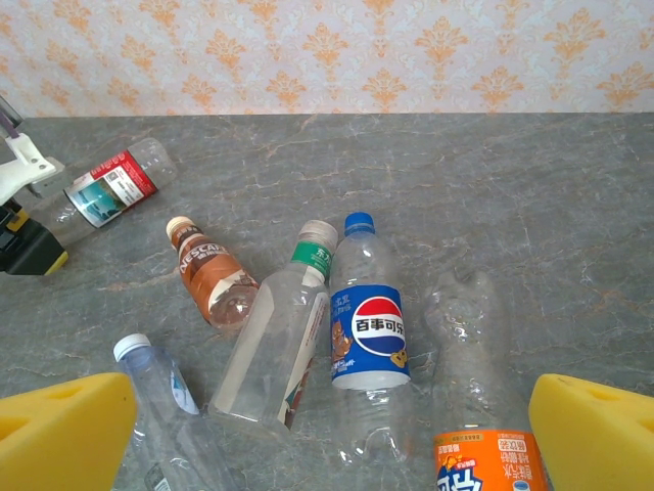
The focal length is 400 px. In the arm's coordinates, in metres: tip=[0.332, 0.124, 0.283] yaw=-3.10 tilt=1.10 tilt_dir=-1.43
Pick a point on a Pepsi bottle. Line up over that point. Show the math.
Pepsi bottle: at (371, 377)
Going straight down, the gripper lands: below the picture
Gap right in the picture ≈ -0.008 m
Gap up in the picture ≈ 0.071 m
Picture right, in the arm's axes = (cos(yaw), sin(yaw)) = (cos(-3.10), sin(-3.10)) = (-0.999, -0.042)
Picture up, in the arm's axes = (-sin(yaw), cos(yaw)) = (0.042, -0.999)
Move = gap right * picture right + gap up * picture up = -0.008 * (-0.999, -0.042) + 0.071 * (0.042, -0.999) = (0.011, -0.071) m
New position = tip + move = (0.332, 0.124) + (0.011, -0.071) = (0.343, 0.053) m
Length of the move = sqrt(0.011^2 + (-0.071)^2) = 0.072 m
Lined up before the move (within 0.02 m)? 0.072 >= 0.02, so no
